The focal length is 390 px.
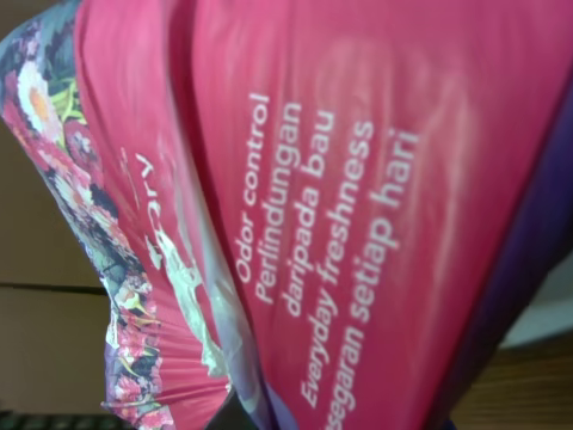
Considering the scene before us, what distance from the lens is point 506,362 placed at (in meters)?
0.19

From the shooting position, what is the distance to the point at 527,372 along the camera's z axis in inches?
7.13

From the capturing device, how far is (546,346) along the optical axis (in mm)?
175

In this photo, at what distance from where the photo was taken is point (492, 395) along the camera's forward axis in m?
0.20

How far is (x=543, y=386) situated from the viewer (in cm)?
17.3

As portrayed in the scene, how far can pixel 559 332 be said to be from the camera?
0.17 metres
